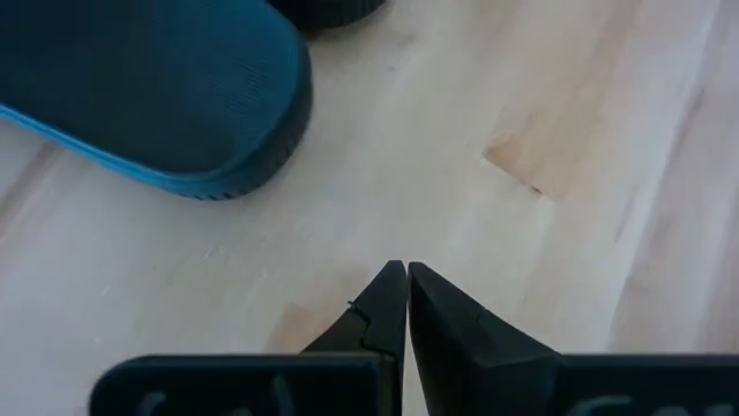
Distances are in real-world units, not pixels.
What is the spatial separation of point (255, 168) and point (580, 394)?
0.112 metres

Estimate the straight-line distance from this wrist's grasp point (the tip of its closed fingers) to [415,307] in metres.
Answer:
0.021

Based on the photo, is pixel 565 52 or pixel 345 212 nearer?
pixel 345 212

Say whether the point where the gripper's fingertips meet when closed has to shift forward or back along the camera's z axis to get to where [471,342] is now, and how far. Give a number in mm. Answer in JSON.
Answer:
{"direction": "back", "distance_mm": 48}

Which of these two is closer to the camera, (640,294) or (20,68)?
(20,68)

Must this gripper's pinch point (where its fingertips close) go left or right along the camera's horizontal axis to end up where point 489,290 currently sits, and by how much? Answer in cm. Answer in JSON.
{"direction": "right", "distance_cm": 4.0}

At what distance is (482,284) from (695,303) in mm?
118

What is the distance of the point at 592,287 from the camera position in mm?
174

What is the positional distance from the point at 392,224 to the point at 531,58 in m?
0.112

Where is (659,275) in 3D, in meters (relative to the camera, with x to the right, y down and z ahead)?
(0.142, 0.032, 0.183)

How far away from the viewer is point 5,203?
0.128 m

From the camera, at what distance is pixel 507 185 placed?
6.74 inches

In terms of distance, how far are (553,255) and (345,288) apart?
0.097 meters

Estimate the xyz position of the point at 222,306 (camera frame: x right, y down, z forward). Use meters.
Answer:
(-0.056, 0.035, 0.138)

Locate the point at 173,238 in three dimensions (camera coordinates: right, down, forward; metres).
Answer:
(-0.074, 0.010, 0.138)

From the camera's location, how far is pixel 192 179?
11.7 centimetres

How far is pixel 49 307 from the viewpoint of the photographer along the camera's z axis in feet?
0.414

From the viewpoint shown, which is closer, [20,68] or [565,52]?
[20,68]

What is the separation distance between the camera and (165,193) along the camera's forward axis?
13.9cm

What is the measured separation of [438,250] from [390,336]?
0.328 feet

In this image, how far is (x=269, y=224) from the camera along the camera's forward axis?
14.6 cm

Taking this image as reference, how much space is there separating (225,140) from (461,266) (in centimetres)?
10.5

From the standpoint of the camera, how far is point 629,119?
0.632 feet

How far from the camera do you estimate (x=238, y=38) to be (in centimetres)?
12.6

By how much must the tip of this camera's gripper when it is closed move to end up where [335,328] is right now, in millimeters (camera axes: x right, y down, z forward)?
(-17, 2, -44)
